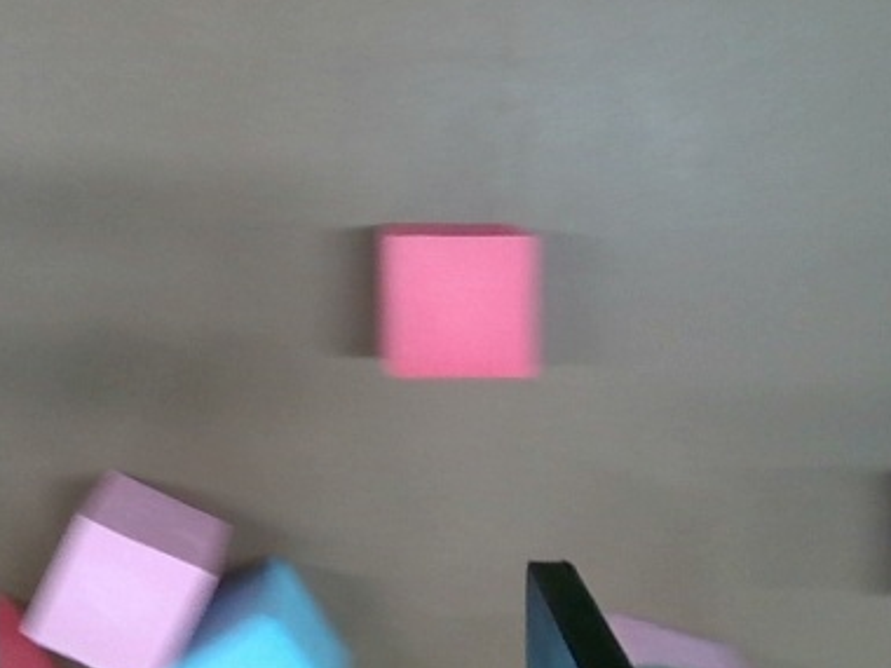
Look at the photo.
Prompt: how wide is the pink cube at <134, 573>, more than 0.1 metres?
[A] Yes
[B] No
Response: B

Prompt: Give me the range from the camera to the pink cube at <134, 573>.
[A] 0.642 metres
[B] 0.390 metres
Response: B

